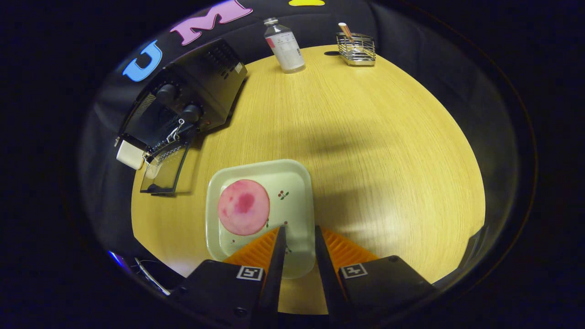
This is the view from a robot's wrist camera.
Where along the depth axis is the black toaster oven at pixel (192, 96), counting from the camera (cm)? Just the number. 16.3
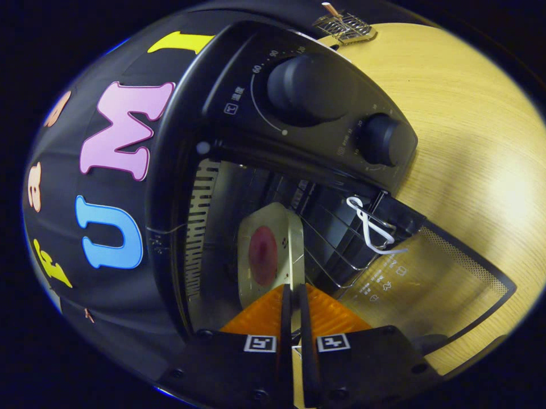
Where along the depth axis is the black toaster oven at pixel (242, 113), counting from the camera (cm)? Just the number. 6.2
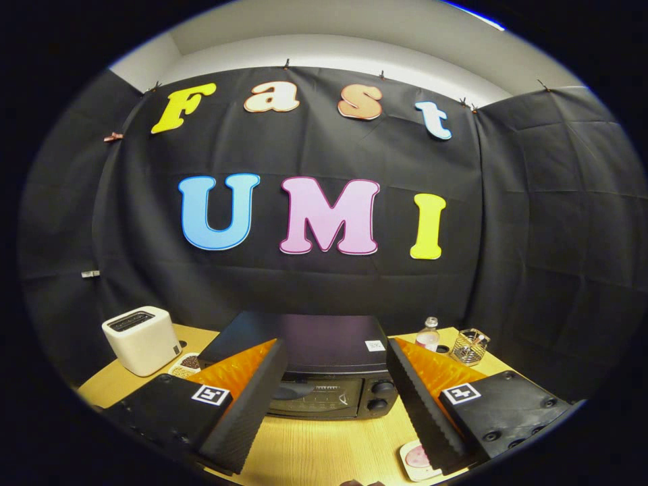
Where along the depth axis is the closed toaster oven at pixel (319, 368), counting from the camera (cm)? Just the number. 27.2
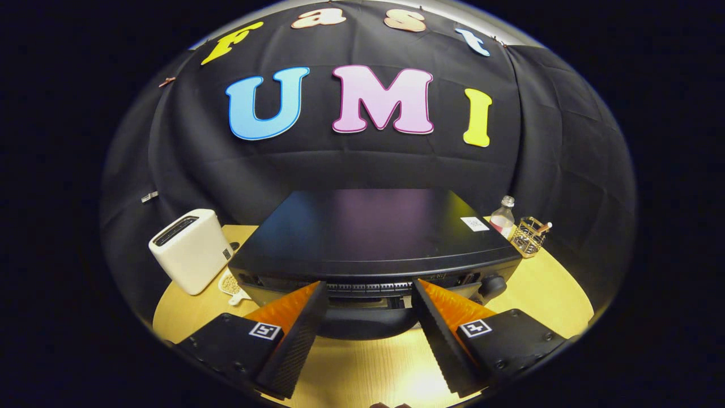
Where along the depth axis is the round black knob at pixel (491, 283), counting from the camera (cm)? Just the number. 16.5
